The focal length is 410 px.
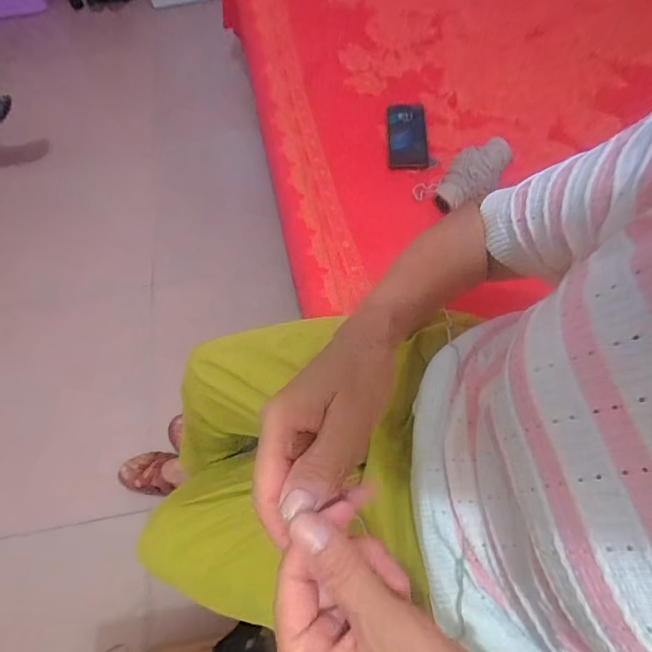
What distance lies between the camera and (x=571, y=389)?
0.777 feet

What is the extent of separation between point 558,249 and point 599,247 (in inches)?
1.52

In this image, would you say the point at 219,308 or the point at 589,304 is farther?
the point at 219,308

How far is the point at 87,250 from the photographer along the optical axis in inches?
66.42

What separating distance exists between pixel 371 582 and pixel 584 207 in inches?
10.64

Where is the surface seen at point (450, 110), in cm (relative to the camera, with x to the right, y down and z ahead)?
(24.2, -41.9, 78.9)

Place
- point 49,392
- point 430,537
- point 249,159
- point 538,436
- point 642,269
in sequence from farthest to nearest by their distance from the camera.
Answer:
1. point 249,159
2. point 49,392
3. point 430,537
4. point 538,436
5. point 642,269

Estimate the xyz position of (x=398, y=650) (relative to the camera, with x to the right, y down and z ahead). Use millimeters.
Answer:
(29, 129, 162)

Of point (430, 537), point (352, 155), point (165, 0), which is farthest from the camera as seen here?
point (165, 0)

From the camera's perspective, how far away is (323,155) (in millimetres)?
792

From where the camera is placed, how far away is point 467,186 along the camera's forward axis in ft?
2.190

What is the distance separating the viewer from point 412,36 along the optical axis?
2.981ft

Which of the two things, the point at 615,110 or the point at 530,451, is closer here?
the point at 530,451

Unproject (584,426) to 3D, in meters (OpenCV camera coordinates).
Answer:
(0.144, 0.056, 0.227)

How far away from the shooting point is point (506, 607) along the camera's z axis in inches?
12.38

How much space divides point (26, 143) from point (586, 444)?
184.5 cm

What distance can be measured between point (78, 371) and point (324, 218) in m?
0.870

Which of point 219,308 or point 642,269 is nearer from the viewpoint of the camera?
point 642,269

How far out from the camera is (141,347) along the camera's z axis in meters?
1.268

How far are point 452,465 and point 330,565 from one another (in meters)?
0.199

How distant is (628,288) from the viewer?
8.89 inches

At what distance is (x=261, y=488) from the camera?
214 mm

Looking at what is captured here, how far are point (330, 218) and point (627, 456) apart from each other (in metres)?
0.590
